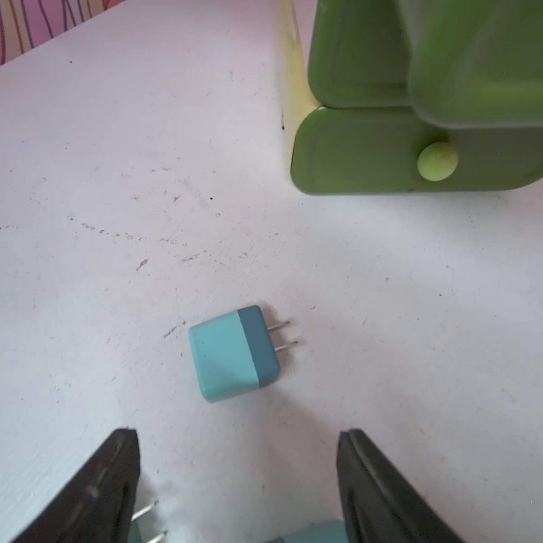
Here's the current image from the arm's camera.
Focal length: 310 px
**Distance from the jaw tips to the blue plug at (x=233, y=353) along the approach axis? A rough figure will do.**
8 cm.

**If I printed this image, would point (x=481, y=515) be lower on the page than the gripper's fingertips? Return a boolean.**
True.

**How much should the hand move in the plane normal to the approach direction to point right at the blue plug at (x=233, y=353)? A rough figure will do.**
1 cm left, 3 cm down.

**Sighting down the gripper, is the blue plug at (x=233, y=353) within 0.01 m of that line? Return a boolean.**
False

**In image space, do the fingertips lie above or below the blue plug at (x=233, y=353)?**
Below.

